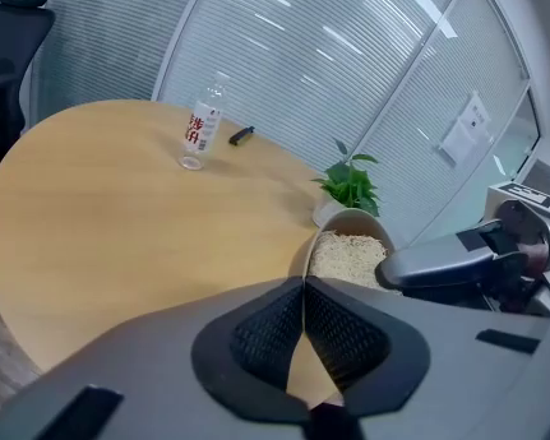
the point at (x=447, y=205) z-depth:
116.1 cm
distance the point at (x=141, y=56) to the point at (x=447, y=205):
222.9 cm
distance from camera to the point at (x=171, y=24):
58.3 cm
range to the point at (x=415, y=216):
123.1 cm
